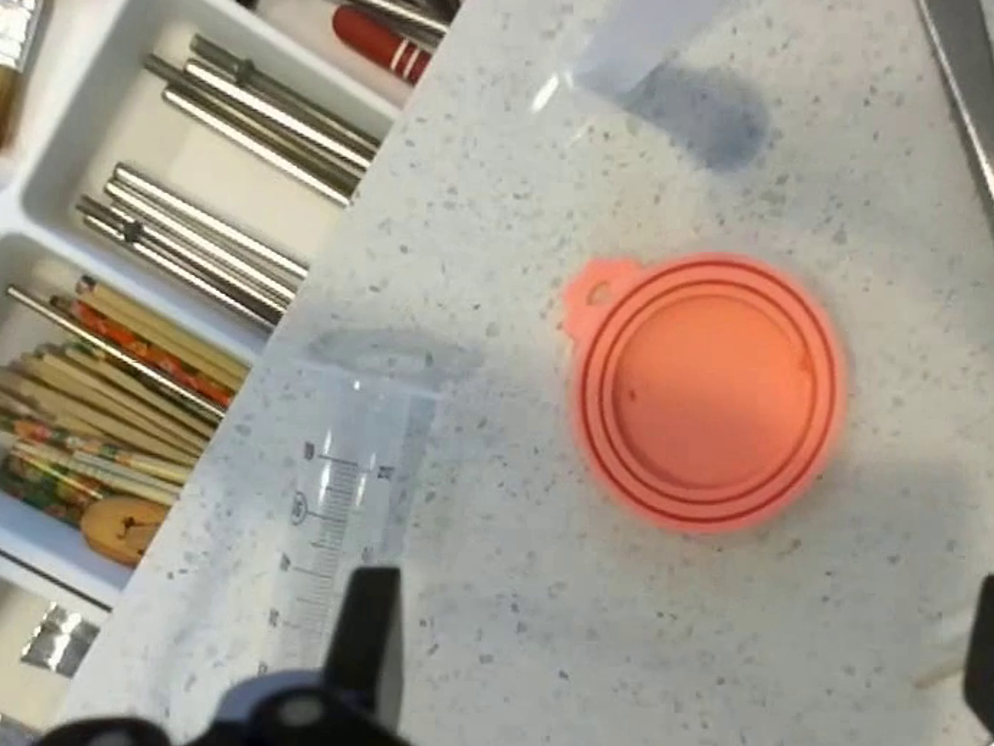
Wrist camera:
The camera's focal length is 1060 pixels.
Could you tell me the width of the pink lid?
91 mm

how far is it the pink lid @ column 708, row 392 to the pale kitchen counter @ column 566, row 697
115 mm

